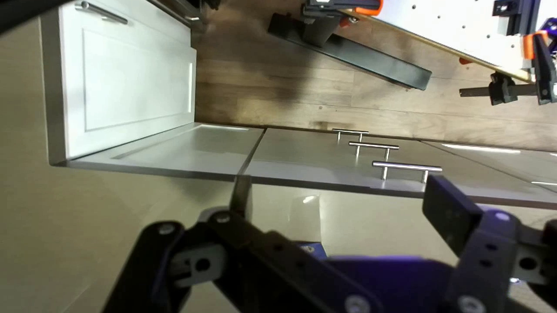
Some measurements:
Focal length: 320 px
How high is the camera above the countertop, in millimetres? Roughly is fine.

464 mm

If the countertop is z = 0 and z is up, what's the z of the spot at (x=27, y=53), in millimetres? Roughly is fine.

0 mm

